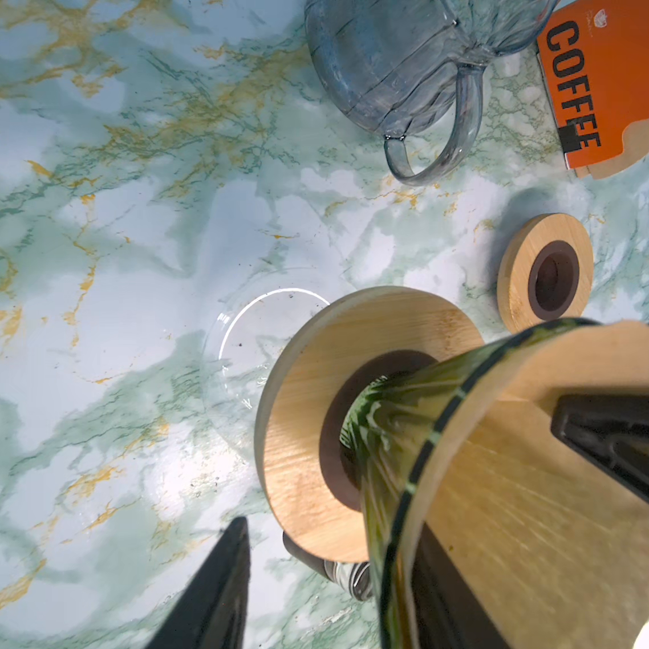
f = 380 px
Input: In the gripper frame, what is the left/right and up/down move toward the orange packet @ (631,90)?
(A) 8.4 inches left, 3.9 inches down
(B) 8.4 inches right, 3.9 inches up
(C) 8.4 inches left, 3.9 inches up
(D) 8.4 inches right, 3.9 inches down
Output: (B) 8.4 inches right, 3.9 inches up
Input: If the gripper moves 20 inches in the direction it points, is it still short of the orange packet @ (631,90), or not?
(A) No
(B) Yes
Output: (A) No
